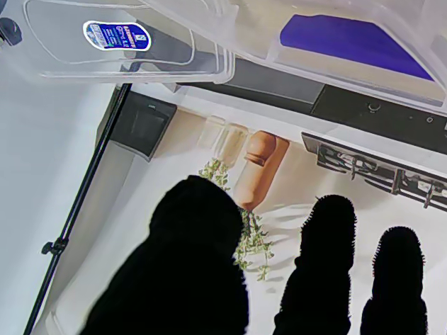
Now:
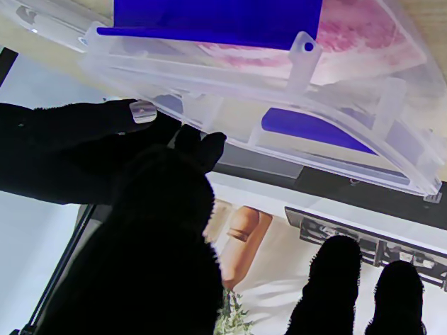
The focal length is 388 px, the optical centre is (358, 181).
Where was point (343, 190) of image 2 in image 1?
[362, 116]
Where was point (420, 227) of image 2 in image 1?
[440, 157]
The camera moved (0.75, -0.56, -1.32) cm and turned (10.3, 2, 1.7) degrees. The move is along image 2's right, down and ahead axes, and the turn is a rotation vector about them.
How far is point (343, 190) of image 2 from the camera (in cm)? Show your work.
Match in image 1: (362, 116)
Lens distortion: small
Without the rotation = (362, 116) rotated by (-10.3, -2, -1.7) degrees = (348, 186)
Shift in x = 348 - 343 = 5 px, too small to triangulate
Depth ≈ 65.0 cm
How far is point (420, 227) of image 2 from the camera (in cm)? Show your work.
Match in image 1: (440, 157)
Lens distortion: small
Without the rotation = (440, 157) rotated by (-10.3, -2, -1.7) degrees = (427, 225)
Shift in x = 427 - 420 = 7 px, too small to triangulate
Depth ≈ 56.8 cm
